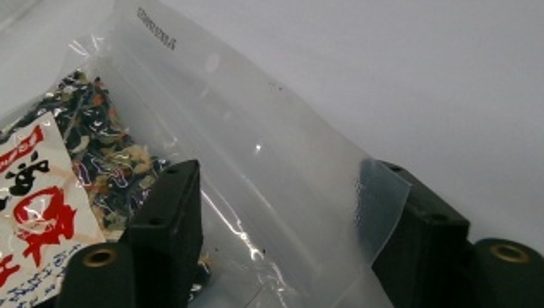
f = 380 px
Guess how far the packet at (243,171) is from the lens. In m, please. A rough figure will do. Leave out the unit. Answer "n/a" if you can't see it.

0.11

